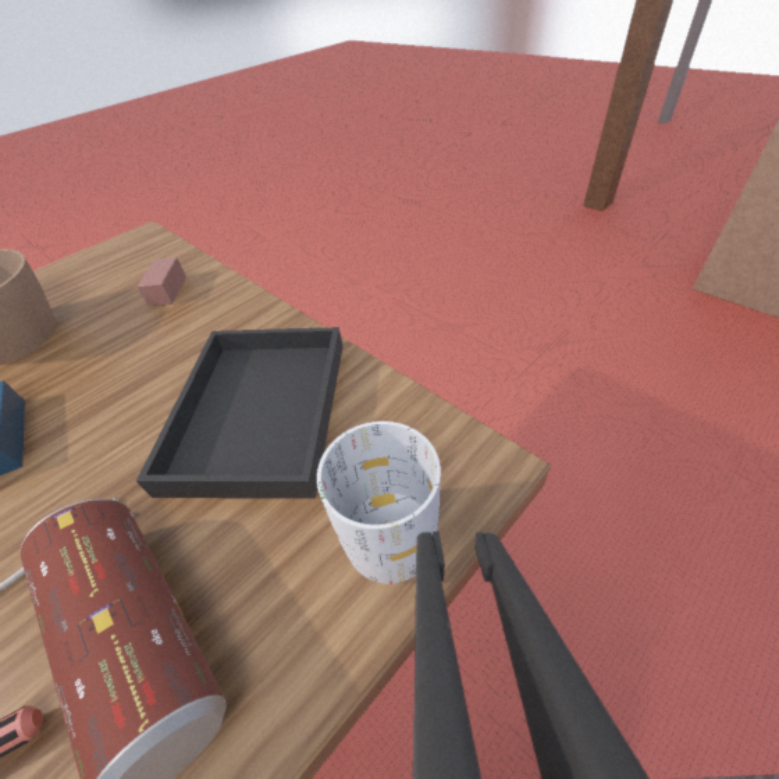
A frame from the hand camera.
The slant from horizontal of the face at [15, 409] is 90 degrees.
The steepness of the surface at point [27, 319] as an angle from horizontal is 78 degrees.
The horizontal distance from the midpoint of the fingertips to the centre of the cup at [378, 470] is 0.06 m.
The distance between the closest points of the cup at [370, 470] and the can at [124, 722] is 0.08 m.
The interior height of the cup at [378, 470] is 0.07 m.
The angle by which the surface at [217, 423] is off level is 0 degrees.
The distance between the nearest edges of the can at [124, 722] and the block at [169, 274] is 0.25 m.
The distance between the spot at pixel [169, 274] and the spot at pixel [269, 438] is 0.24 m.
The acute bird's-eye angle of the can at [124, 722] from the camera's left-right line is 48 degrees.
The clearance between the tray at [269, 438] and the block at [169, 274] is 0.10 m.
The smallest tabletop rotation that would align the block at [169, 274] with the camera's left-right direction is 88 degrees.
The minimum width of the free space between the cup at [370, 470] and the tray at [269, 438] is 0.03 m.
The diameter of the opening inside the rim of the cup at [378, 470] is 0.05 m.
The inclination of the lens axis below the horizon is 47 degrees.
